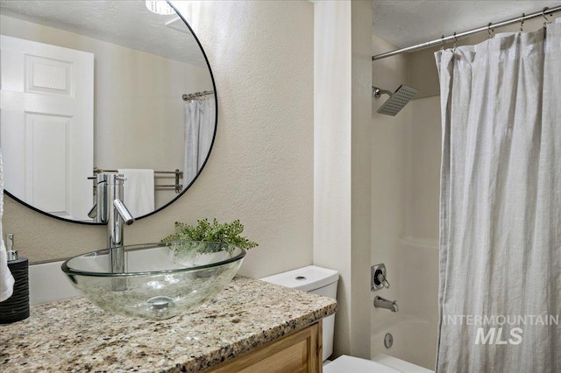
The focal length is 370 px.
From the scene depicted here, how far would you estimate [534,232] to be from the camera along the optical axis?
1.49m

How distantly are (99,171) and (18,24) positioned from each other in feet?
1.48

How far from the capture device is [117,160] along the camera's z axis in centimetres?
120

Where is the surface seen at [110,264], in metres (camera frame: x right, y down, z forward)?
(-0.50, 0.23, 1.09)

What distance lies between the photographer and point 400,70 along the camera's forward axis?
8.82ft

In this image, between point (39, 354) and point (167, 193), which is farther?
point (167, 193)

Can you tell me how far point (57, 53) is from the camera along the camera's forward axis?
1.08 metres

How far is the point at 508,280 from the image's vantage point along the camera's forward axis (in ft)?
5.06

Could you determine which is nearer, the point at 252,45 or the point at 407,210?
the point at 252,45

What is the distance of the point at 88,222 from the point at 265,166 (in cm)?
79

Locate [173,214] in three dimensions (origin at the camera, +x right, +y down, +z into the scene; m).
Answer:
(-0.39, 0.10, 1.35)

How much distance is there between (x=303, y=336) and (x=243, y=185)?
0.77 m

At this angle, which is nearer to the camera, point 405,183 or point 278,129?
point 278,129

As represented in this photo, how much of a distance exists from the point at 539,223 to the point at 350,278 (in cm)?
83

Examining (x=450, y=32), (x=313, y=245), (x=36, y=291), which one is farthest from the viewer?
(x=450, y=32)

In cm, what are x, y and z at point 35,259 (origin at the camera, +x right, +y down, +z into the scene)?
(-70, 21, 104)

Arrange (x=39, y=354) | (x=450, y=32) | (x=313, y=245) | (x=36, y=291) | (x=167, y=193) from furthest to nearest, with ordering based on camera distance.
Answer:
1. (x=450, y=32)
2. (x=313, y=245)
3. (x=167, y=193)
4. (x=36, y=291)
5. (x=39, y=354)

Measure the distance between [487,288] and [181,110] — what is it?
57.7 inches

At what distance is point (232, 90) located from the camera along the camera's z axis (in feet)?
5.11

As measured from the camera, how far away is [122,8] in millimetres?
1230

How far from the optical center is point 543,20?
2.18 metres

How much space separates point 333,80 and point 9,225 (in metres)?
1.47

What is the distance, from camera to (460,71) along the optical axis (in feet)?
5.58
